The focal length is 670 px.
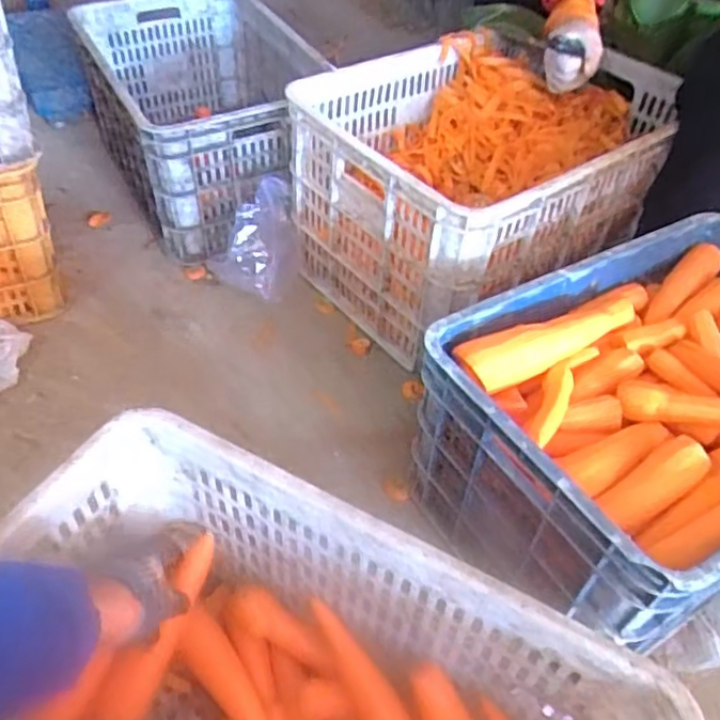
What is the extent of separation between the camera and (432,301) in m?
0.94

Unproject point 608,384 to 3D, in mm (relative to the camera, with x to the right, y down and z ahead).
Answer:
(284, 27, 762)

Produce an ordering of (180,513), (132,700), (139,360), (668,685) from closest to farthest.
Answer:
1. (668,685)
2. (132,700)
3. (180,513)
4. (139,360)

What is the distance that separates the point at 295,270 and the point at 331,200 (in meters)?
0.19

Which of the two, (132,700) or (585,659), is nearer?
(585,659)

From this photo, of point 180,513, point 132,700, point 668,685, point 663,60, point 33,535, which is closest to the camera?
point 668,685

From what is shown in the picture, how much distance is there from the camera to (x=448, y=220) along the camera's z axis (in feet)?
2.77

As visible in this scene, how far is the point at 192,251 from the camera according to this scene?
1209 millimetres

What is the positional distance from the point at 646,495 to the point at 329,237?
64.1 cm

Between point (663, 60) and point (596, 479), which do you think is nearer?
point (596, 479)

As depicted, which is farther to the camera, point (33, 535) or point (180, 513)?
point (180, 513)

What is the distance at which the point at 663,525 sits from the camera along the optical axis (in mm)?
642

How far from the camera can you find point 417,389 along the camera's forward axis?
1.01m

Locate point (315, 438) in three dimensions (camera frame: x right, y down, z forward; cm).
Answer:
(-6.4, 11.3, 96.0)

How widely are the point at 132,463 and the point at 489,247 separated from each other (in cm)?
51.6

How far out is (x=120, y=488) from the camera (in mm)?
629

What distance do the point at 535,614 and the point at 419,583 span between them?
9.6 cm

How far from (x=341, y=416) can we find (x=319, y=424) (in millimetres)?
39

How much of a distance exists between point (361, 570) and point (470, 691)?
0.17 metres

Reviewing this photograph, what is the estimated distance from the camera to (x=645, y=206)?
1152 millimetres

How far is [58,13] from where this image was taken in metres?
1.55

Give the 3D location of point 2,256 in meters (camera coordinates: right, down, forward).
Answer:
(-0.530, -0.153, 0.989)

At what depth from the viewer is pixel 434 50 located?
3.799 feet
